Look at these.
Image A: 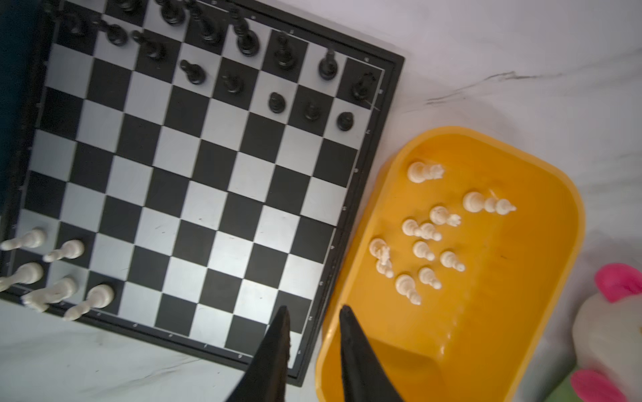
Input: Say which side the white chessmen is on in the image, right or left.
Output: Left.
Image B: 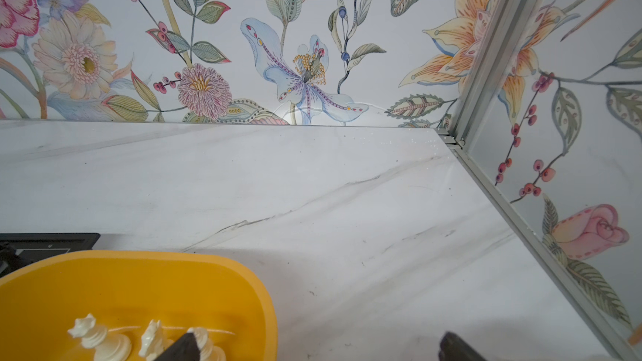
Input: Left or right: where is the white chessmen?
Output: Left.
